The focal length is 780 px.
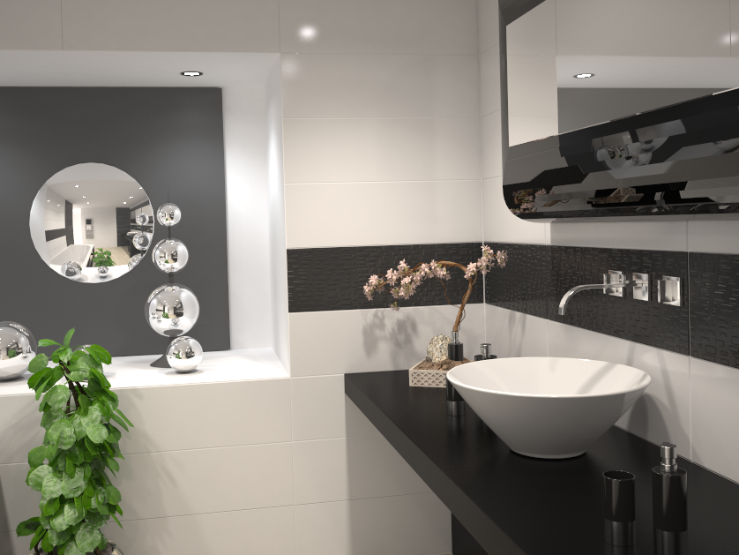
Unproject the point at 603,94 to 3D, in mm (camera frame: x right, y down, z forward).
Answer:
(585, -457, 1962)

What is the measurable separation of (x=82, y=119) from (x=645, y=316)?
293 centimetres

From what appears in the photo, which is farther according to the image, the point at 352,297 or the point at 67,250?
the point at 67,250

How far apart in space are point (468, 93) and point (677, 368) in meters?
1.75

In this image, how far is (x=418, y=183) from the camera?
3474 mm

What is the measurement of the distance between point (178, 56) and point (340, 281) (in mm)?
1196

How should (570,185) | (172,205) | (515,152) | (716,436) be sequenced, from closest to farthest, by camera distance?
(716,436)
(570,185)
(515,152)
(172,205)

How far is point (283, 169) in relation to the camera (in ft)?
11.0

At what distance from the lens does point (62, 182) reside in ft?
12.8

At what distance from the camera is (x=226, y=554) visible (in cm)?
339

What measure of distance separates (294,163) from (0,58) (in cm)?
132

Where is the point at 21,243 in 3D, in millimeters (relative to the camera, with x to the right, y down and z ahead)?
(-1764, -174, 3893)

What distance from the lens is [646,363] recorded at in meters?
2.32

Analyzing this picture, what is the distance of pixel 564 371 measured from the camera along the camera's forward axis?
247 cm

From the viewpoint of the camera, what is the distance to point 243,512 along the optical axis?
3396 millimetres

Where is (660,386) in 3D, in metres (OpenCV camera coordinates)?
(0.82, 0.31, 2.26)

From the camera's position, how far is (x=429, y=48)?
3.45 m

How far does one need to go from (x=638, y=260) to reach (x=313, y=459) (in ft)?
5.72

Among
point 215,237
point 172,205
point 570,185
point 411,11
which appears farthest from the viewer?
point 215,237

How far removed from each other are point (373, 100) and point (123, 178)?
4.69 feet

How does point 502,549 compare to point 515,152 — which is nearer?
point 502,549

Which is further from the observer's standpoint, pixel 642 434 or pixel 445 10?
pixel 445 10

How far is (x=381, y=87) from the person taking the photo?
341 cm
